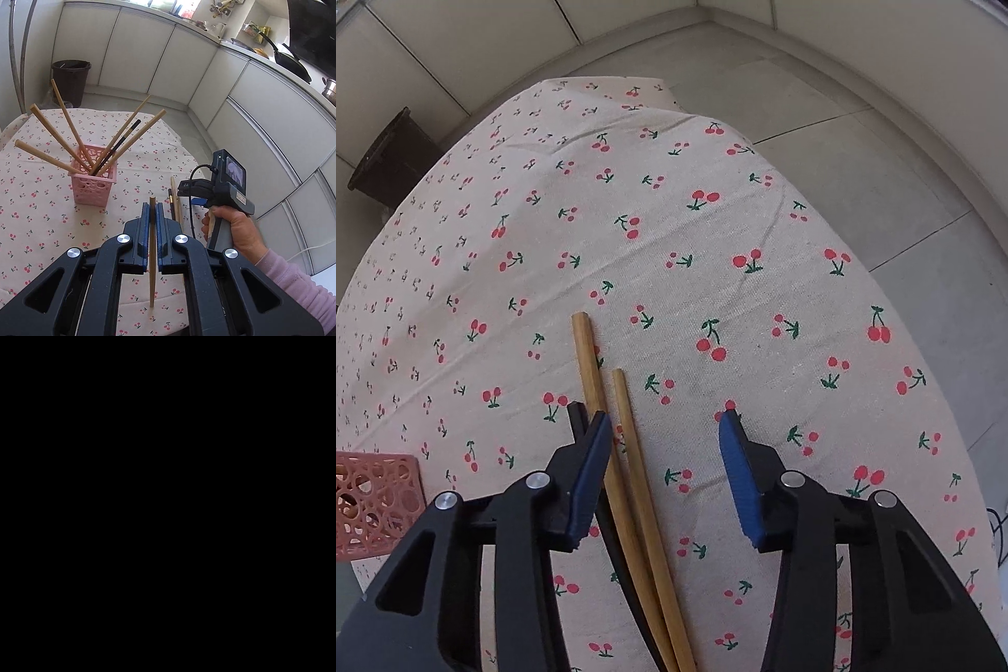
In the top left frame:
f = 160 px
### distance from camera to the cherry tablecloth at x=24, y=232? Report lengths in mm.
184 millimeters.

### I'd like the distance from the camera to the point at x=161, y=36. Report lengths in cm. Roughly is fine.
85 centimeters.

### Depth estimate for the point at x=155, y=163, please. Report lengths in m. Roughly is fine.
0.44 meters.

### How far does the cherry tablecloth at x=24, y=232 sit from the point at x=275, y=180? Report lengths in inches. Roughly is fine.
37 inches.

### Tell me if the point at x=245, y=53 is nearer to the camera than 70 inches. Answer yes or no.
Yes.

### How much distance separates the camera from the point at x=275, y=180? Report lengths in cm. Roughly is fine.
67 centimeters.

